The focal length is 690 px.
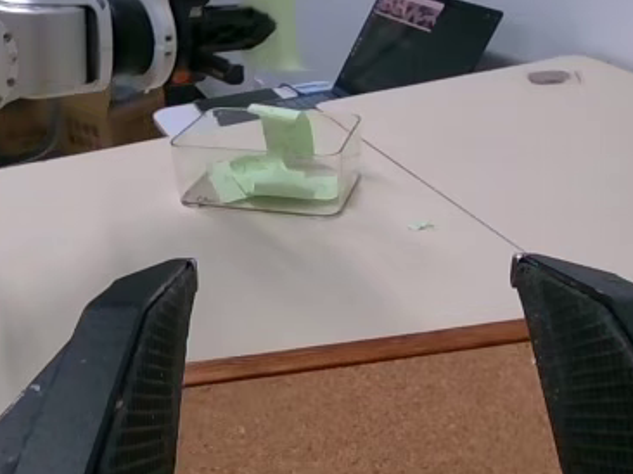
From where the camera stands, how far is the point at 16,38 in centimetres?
34.5

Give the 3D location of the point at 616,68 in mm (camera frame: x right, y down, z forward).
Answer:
(373, -210, 849)

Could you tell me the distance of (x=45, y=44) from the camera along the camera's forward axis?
35.7 centimetres

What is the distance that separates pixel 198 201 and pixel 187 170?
0.093ft

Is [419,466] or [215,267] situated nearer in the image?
[419,466]

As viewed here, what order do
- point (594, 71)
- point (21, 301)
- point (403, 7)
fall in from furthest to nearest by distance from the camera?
point (403, 7) → point (594, 71) → point (21, 301)

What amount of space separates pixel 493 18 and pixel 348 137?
532 millimetres

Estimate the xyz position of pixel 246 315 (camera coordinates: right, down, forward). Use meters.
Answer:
(-0.044, 0.049, 0.428)

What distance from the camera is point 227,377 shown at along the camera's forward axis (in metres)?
0.366

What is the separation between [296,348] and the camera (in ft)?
1.271

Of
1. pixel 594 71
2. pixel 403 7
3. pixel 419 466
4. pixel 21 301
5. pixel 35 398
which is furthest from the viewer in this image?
pixel 403 7

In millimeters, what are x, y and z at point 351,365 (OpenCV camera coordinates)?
(19, 70, 373)

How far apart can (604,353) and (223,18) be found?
414 millimetres

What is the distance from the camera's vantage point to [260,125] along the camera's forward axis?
1.992ft

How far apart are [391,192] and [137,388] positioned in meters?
0.520

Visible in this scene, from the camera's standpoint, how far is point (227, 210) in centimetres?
56.5

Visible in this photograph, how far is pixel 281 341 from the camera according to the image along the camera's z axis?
15.97 inches

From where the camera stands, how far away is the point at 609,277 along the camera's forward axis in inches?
3.44

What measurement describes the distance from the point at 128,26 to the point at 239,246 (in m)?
0.183

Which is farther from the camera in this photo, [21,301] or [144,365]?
[21,301]

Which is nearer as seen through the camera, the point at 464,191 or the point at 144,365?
the point at 144,365

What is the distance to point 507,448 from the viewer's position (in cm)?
32.0

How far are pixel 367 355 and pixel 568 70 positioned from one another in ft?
2.015
